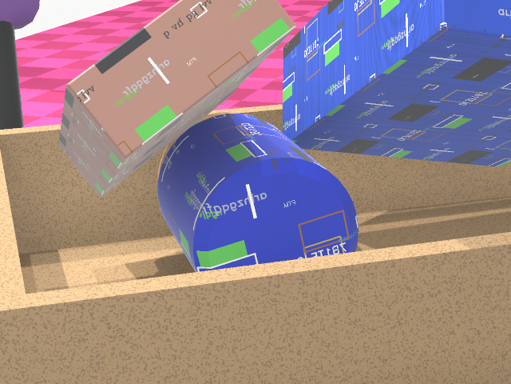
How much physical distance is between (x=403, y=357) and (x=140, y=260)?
8.95 inches

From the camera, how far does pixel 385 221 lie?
65.8 centimetres

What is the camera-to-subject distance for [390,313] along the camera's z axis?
410 mm

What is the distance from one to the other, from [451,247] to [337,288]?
0.162 ft

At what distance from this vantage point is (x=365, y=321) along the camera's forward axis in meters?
0.408

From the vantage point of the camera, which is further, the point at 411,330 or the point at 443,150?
the point at 443,150

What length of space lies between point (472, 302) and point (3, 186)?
22.7 centimetres

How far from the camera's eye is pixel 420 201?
26.85 inches

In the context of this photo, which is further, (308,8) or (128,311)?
(308,8)

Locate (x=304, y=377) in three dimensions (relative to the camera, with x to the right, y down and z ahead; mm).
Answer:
(19, 71, 408)

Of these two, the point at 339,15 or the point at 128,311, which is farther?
the point at 339,15

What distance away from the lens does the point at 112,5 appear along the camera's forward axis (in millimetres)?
3462

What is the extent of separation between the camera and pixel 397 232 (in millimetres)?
639

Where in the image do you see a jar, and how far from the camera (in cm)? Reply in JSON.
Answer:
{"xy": [251, 196], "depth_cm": 49.6}

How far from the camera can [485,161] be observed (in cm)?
64.0

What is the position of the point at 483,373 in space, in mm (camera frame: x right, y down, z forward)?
(92, 73, 430)

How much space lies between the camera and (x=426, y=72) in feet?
1.580

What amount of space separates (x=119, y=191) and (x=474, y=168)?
0.229m
